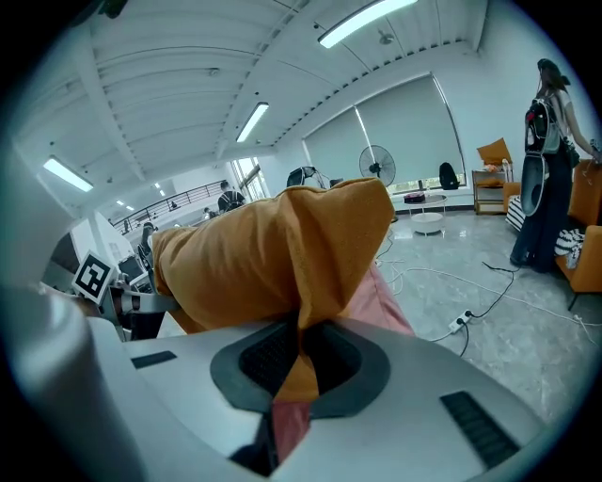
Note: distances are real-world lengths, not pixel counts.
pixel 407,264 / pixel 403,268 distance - 0.1 metres
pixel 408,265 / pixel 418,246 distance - 0.4 metres
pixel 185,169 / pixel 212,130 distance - 1.3 metres
